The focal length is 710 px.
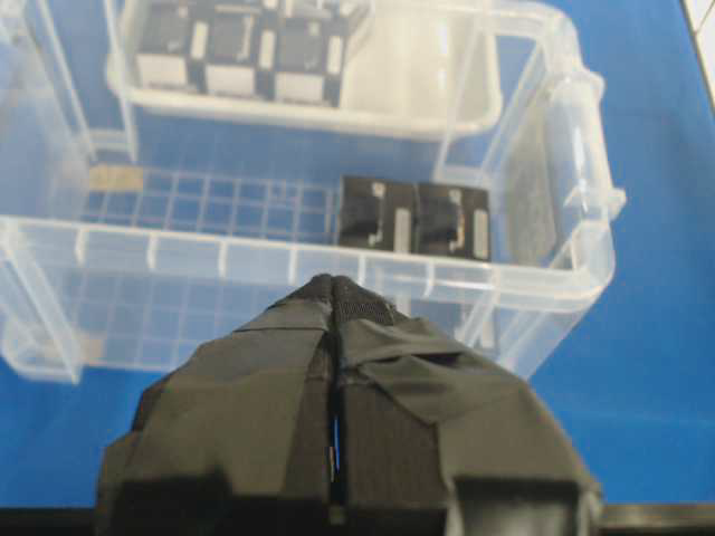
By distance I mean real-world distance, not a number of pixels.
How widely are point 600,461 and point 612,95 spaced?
339 mm

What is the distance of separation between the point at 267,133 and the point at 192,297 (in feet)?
0.71

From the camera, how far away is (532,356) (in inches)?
15.86

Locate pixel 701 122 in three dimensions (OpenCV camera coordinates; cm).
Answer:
(31.2, -12.4, 61.8)

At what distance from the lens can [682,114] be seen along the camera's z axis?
62.0 centimetres

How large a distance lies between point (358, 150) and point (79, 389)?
263mm

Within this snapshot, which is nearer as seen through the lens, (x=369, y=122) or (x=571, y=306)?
(x=571, y=306)

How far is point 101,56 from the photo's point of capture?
47.0 centimetres

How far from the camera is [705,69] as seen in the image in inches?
25.98

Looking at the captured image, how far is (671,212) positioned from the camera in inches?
21.90

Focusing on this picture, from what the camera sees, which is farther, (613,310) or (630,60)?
(630,60)

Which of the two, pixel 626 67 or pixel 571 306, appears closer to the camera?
pixel 571 306

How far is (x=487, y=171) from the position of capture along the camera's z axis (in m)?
0.51

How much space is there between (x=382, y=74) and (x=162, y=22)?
0.15 meters

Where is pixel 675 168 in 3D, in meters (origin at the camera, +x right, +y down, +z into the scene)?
(0.273, -0.079, 0.584)

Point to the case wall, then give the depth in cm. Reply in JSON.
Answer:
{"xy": [559, 292], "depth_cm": 32.2}

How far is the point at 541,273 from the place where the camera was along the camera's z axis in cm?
32.3

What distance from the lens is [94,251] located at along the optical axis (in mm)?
307
